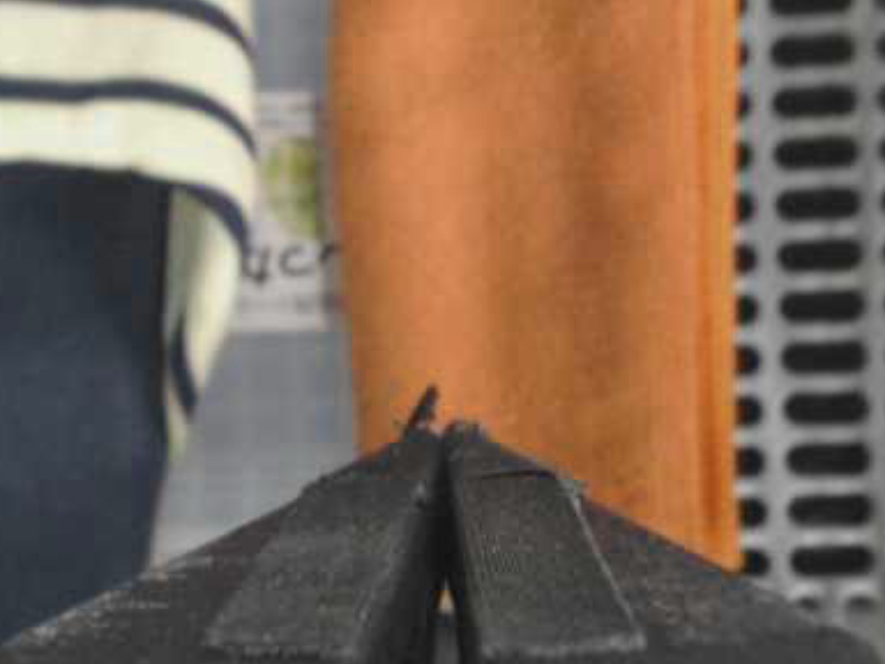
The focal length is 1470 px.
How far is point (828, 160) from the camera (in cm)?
42.7
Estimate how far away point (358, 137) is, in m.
0.312
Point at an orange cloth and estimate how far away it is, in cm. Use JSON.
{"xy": [526, 199], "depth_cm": 31.3}
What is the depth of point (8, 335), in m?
0.306
